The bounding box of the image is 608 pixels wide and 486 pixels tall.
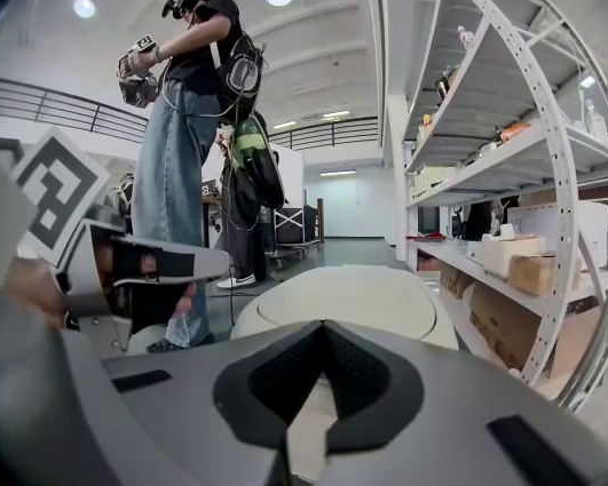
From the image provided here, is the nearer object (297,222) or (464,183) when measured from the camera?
(464,183)

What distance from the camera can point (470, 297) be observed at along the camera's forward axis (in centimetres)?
80.2

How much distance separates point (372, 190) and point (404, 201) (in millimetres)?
3128

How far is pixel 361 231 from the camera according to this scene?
4921mm

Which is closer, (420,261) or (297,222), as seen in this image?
(420,261)

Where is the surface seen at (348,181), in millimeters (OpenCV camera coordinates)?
(1339, -1886, 4943)

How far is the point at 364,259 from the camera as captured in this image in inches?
94.16

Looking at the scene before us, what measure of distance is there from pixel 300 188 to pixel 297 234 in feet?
4.06

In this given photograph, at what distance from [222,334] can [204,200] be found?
1.07m

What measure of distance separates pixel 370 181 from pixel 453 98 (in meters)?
4.49

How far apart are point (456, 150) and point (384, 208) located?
145.64 inches

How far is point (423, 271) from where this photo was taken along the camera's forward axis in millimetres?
1743

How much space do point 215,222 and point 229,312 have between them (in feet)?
5.23

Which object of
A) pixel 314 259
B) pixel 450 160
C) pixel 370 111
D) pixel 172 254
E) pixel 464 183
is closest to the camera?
pixel 172 254

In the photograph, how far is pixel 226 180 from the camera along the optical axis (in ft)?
4.05

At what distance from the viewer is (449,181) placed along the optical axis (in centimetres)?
69.3

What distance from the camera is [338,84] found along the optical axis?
14.344 ft

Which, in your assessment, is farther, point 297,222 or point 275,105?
point 275,105

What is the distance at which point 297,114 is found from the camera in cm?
599.5

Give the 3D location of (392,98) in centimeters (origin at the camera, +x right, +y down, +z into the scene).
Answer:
(113.5, -193.2, 170.4)

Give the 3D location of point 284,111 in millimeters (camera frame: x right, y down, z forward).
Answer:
(-875, -5246, 5902)

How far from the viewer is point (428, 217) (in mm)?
5185

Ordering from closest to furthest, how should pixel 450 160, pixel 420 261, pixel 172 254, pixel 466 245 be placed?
pixel 172 254, pixel 466 245, pixel 450 160, pixel 420 261
